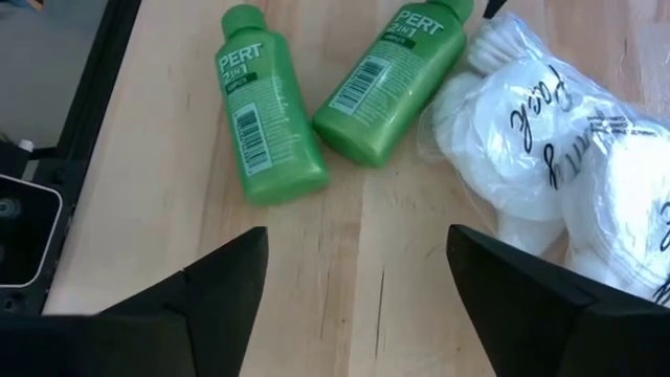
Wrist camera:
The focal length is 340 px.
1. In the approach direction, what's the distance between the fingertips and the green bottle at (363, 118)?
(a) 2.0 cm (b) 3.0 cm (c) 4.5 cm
c
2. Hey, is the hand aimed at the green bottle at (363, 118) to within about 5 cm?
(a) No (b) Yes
b
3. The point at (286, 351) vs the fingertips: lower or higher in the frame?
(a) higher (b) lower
b
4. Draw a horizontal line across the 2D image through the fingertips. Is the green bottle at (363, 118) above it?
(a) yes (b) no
a
